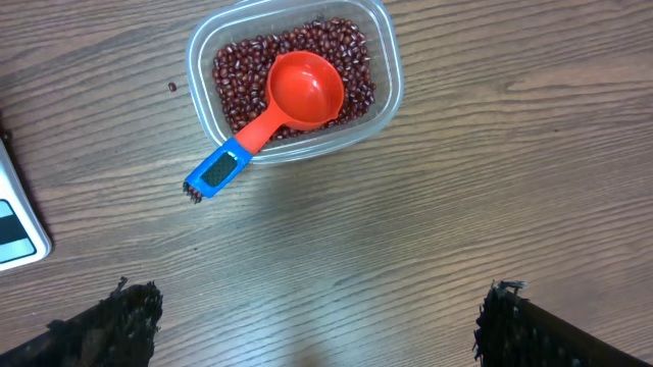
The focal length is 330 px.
### Fingertips to the bowl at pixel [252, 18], what's the distance?
The fingertips are 22.4 cm from the bowl.

### Which is nearer to the fingertips of the gripper, the scale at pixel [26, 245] or the orange scoop at pixel [304, 90]?
The orange scoop is the nearer one.

